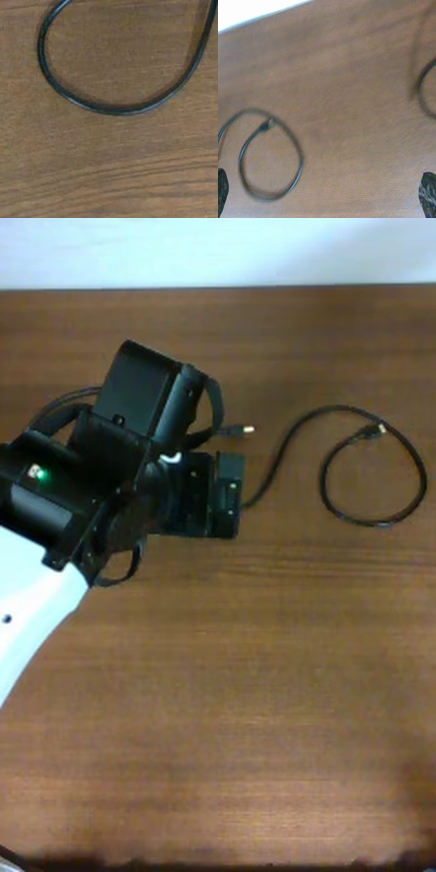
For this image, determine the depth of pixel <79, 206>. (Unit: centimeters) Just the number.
33.9
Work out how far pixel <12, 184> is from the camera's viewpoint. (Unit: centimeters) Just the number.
34.2
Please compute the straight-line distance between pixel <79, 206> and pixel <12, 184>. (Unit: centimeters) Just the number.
5.5
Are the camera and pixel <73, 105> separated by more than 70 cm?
no
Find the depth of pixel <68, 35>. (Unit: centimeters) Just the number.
36.4
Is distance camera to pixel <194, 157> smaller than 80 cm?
yes
